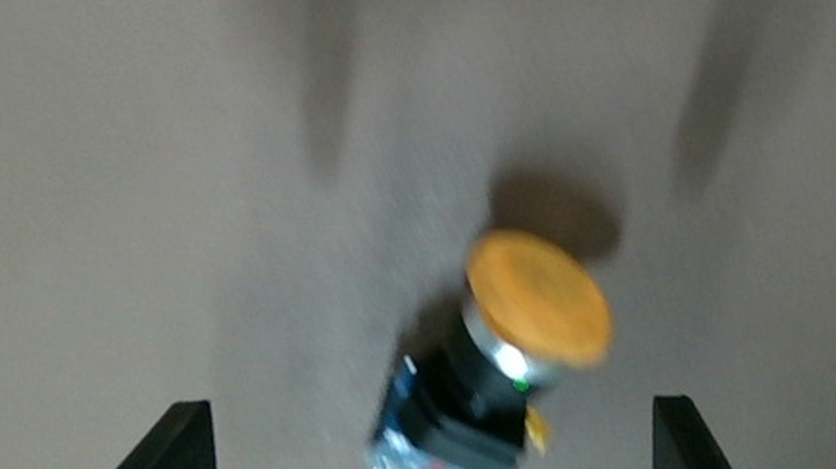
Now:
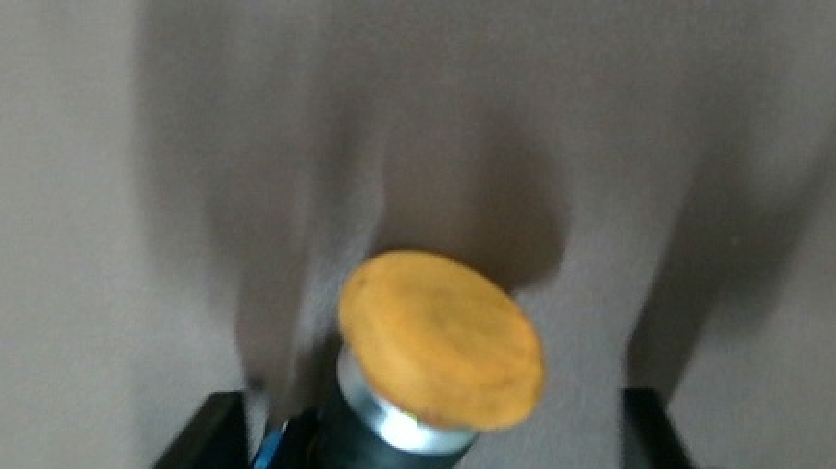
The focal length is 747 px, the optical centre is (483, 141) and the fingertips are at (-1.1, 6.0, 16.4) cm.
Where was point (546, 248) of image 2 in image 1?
[606, 229]
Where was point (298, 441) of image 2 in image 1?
[425, 369]
